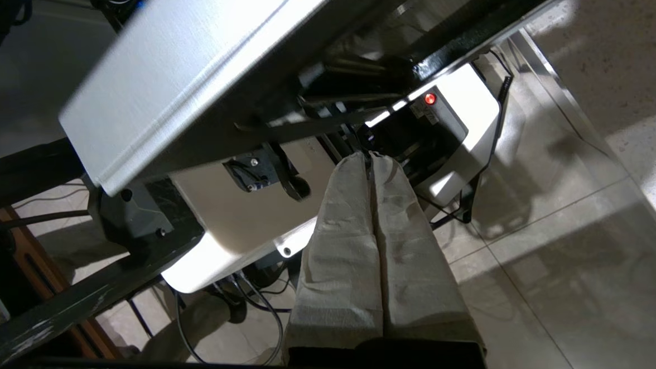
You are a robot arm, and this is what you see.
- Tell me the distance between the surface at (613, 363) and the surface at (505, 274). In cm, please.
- Around 41.2 cm.
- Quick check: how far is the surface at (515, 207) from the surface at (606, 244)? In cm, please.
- Around 26.2 cm.
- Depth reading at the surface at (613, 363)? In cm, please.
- Around 110.3 cm.
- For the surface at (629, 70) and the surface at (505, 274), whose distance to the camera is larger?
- The surface at (505, 274).
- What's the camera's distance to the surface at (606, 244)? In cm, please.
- Around 102.6 cm.
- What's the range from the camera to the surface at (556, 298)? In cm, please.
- Around 112.6 cm.
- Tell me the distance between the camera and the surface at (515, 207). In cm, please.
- Around 110.6 cm.
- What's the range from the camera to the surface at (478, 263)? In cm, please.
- Around 121.5 cm.
